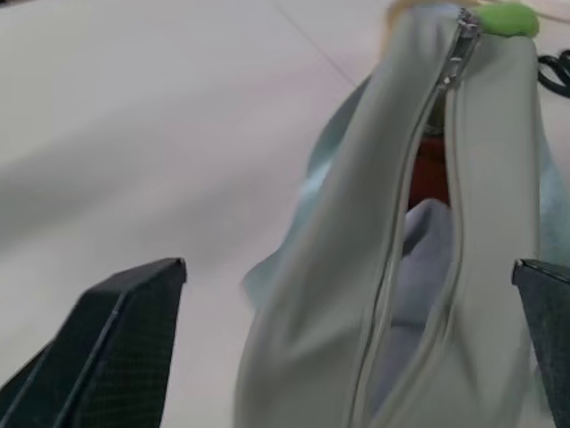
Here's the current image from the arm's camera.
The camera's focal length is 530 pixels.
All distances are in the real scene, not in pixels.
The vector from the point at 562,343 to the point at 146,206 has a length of 0.335 metres.
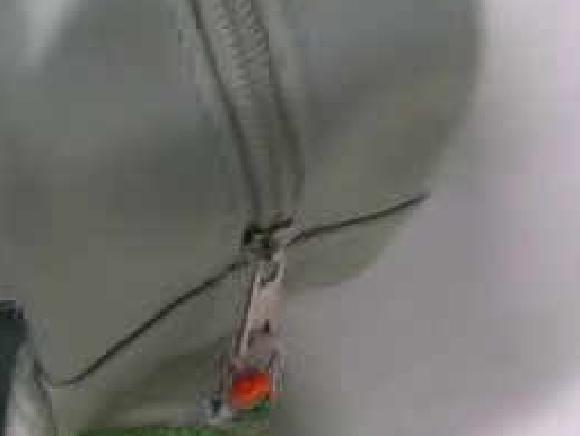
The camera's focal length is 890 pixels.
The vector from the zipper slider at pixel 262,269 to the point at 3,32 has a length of 0.068 metres.
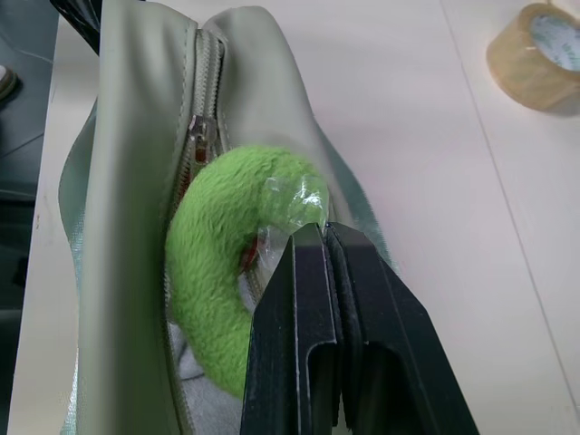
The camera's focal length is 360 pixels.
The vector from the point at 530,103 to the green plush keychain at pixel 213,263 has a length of 0.407 metres.
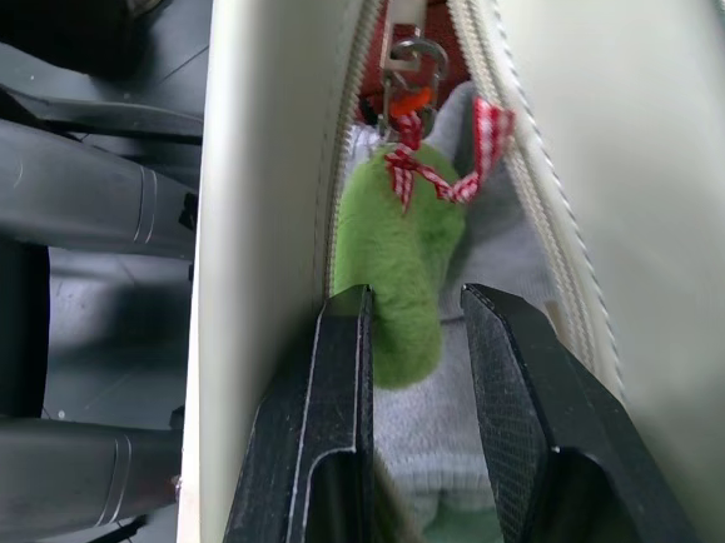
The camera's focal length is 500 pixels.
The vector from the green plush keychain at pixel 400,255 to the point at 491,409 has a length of 0.039 metres.
